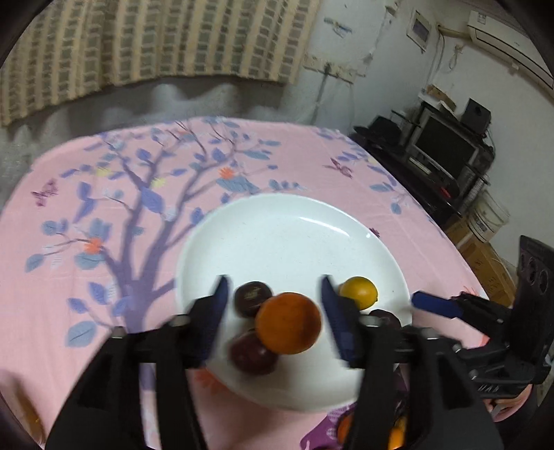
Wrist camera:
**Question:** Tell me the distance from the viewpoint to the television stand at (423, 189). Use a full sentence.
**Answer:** The z-distance from the camera to the television stand at (423, 189) is 84.5 cm.

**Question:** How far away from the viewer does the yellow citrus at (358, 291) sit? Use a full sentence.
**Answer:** The range from the camera to the yellow citrus at (358, 291) is 19.7 cm.

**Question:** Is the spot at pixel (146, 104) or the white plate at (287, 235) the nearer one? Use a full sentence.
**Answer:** Of the spot at pixel (146, 104) and the white plate at (287, 235), nearest the camera position is the white plate at (287, 235).

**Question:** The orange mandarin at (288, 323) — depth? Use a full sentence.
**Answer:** The distance between the lens and the orange mandarin at (288, 323) is 13.2 cm.

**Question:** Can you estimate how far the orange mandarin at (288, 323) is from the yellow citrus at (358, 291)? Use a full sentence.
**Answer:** In the real scene, the yellow citrus at (358, 291) and the orange mandarin at (288, 323) are separated by 10.0 cm, point to point.

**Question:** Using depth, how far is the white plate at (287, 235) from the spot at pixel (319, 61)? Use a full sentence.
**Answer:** A straight line from the white plate at (287, 235) to the spot at pixel (319, 61) would be 101.4 cm long.

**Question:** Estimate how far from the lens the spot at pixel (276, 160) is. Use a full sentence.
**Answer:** By my estimate, the spot at pixel (276, 160) is 40.7 cm from the camera.

